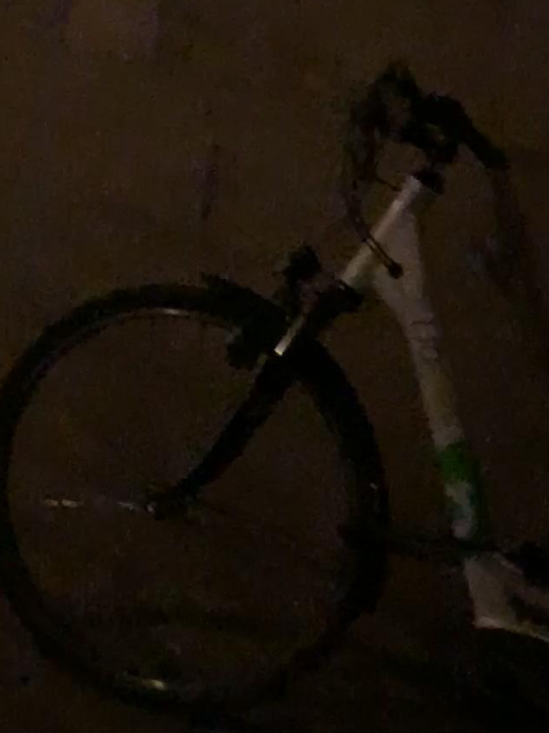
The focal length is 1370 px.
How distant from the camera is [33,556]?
8.91 feet

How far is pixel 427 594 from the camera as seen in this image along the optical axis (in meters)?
2.52

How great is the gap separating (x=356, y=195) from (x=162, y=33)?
0.54 meters

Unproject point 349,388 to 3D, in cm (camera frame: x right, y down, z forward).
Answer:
(13, 4, 247)

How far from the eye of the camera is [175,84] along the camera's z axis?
8.60 feet

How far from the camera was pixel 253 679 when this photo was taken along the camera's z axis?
2.38m

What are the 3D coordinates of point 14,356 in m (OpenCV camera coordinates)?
(-0.57, -0.02, 2.97)

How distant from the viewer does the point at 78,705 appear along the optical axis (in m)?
2.25

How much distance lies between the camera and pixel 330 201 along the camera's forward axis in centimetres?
249

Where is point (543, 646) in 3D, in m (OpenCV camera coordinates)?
(0.37, 0.39, 1.93)

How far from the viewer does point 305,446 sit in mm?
2650

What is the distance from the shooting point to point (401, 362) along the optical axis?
2.52m

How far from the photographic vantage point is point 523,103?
227 centimetres
